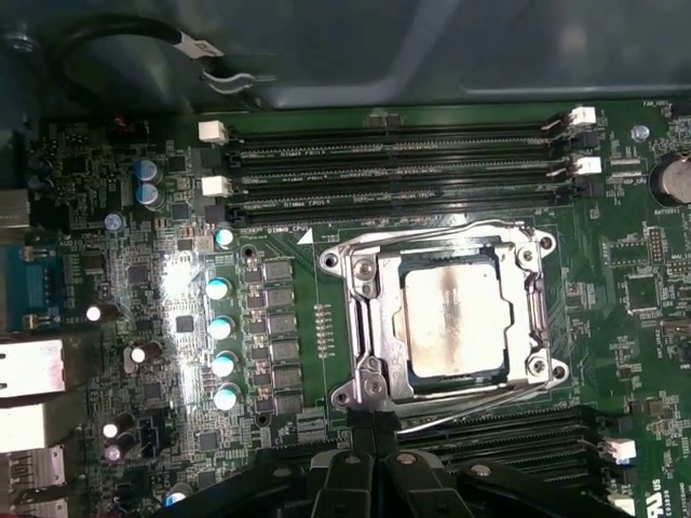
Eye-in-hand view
1. I'd like to know the distance between the point at x=176, y=451 and the green motherboard located at x=280, y=421.
About 1.6 in
2. what's the real distance the point at x=77, y=35 to the cpu located at x=459, y=319
About 6.2 in
3. how far is it the point at x=519, y=112 to the point at x=202, y=368
About 6.8 in
4. Guess how far the green motherboard located at x=280, y=421 is from the lens.
About 6.8 in
5. How far does the camera sit from the cpu located at x=459, y=319?
About 6.9 in
6. I'd like to know which is nearer the camera: the point at x=673, y=466 or the point at x=77, y=35.
The point at x=77, y=35
7. Estimate the distance between the camera and the point at x=202, y=368.
About 6.6 in
8. camera to the point at x=636, y=406 distance pls
About 7.5 in
